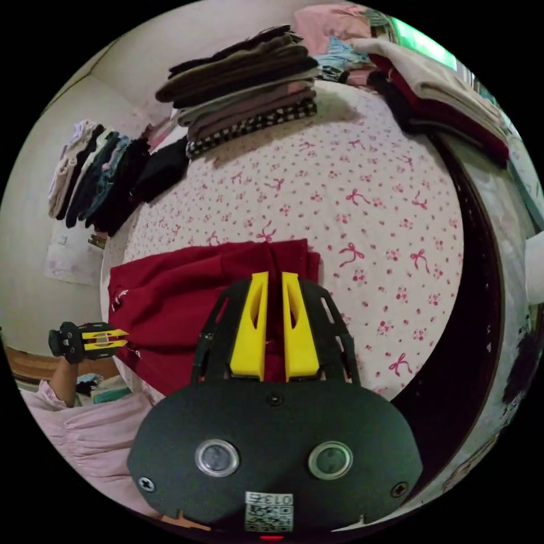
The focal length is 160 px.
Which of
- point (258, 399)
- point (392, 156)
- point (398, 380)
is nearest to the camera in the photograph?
point (258, 399)

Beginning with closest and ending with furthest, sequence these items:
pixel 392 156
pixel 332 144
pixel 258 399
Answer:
pixel 258 399 < pixel 392 156 < pixel 332 144

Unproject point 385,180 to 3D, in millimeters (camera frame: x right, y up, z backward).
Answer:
(189, 163, -199)

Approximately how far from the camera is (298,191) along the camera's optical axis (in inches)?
9.75

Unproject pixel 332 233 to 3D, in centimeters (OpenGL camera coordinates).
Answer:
(8.6, 6.4, -21.7)

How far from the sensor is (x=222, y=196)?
0.31m

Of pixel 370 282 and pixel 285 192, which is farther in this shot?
pixel 285 192

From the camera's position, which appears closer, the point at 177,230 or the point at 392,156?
the point at 392,156

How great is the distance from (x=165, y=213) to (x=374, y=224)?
509 millimetres

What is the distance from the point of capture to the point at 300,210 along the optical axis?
24.0cm

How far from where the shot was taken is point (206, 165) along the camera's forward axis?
36.1 cm

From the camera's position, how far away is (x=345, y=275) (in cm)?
20.0

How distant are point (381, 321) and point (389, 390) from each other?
4.04 inches

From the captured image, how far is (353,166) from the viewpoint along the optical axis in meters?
0.22

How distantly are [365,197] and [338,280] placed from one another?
14.2cm

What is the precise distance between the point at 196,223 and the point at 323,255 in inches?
10.88

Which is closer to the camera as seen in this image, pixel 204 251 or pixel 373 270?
pixel 373 270

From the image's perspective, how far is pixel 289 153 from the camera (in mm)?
272

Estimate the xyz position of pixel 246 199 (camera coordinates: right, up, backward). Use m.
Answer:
(-0.050, 0.150, -0.282)

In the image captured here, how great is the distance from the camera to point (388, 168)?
199 millimetres

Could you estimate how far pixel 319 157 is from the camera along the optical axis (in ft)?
0.81

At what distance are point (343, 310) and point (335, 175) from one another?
221mm

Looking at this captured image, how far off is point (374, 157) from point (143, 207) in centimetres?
74.7
